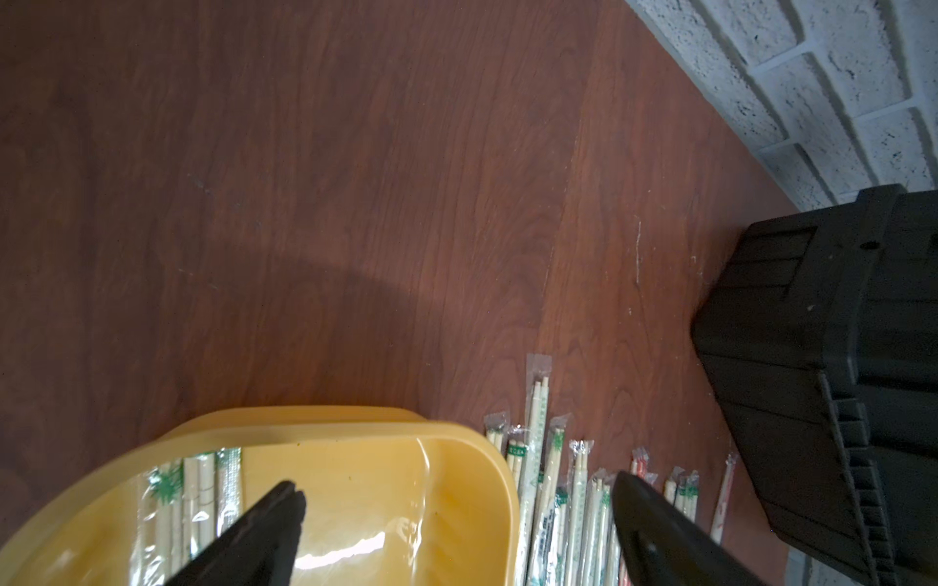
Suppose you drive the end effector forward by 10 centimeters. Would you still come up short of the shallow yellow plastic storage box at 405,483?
No

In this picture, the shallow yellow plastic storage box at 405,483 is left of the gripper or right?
left

